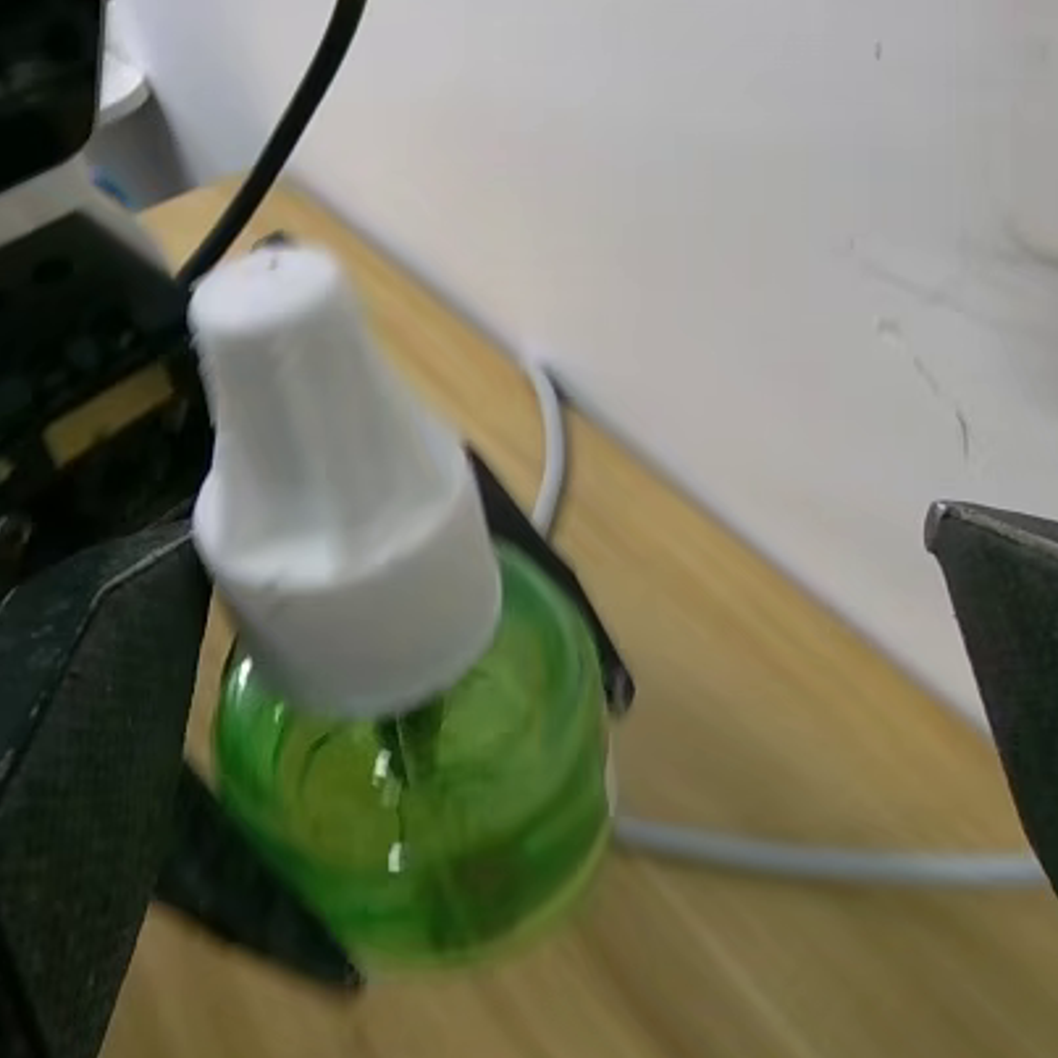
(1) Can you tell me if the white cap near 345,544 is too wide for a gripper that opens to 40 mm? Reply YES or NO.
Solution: NO.
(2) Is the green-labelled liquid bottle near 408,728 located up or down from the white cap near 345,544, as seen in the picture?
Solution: Down.
